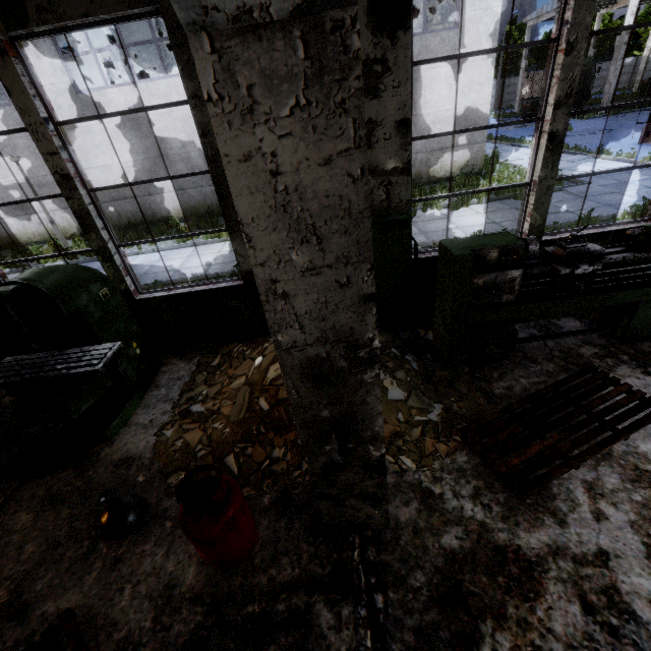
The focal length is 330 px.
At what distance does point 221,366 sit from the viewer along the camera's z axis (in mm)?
4980

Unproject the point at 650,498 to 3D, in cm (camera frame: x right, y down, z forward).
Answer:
(270, 144, 271)

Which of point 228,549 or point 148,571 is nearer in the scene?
point 228,549

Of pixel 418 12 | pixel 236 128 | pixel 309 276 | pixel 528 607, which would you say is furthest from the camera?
pixel 418 12

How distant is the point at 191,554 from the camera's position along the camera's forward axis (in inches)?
112

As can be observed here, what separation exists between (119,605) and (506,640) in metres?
2.87

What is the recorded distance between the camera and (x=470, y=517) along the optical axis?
2.78 meters

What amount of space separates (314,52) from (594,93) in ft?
224

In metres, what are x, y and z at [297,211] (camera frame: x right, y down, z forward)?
(-0.11, -0.47, 1.33)

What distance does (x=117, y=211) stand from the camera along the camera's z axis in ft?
45.5

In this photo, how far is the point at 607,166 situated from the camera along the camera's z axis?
40.4 ft

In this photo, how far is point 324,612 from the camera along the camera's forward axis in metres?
2.38

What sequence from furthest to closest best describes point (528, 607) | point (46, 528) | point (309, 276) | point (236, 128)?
point (46, 528)
point (528, 607)
point (309, 276)
point (236, 128)

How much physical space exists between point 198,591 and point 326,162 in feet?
10.6

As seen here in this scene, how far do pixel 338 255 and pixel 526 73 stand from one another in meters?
36.8

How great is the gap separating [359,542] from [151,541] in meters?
1.90

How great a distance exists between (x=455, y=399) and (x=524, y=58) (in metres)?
46.1

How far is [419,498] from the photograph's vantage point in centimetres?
296

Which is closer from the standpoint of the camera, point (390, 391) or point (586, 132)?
point (390, 391)

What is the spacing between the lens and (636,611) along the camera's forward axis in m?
2.16

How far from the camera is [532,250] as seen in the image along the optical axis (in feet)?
12.0

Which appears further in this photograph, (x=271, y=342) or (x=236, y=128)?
(x=271, y=342)

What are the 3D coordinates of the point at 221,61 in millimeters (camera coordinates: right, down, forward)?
(-342, -866, 1068)
